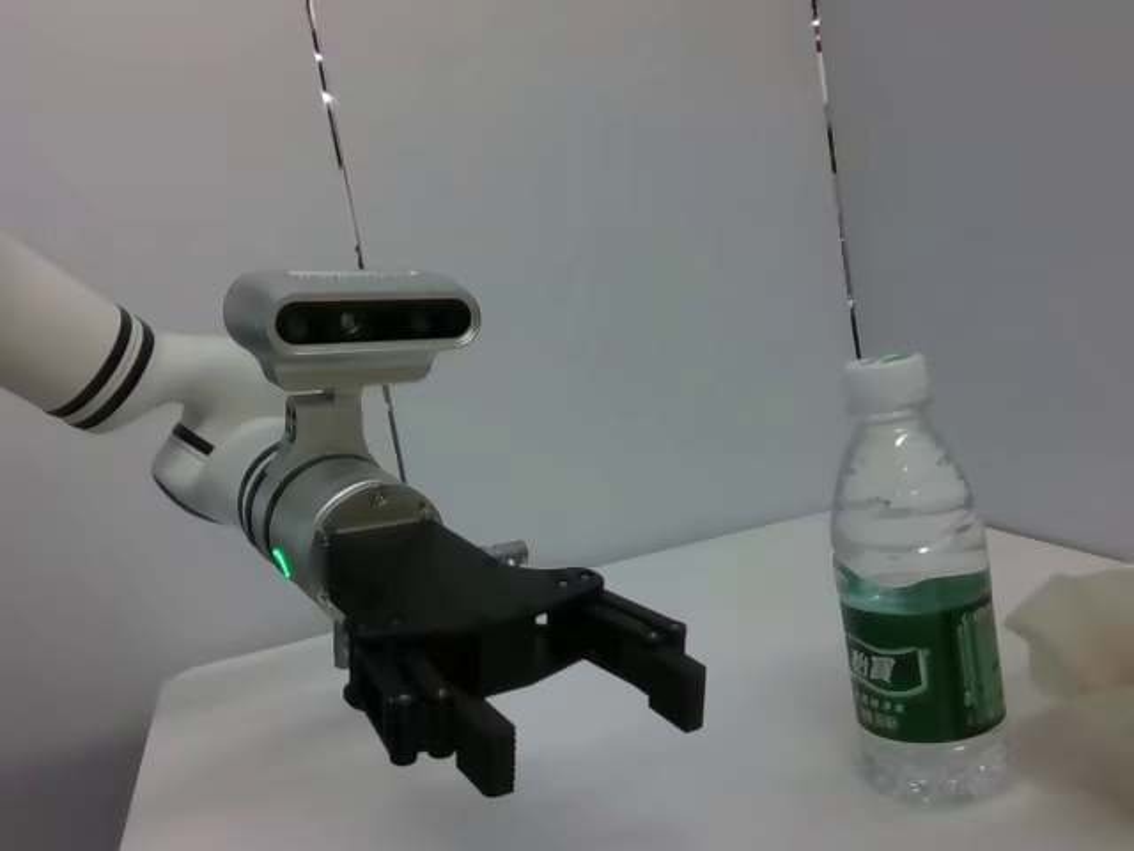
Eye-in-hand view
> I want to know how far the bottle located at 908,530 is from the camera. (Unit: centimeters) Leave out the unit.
41.5
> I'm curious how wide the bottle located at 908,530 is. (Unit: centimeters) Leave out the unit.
5.6
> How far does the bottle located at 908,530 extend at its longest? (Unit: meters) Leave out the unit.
0.177
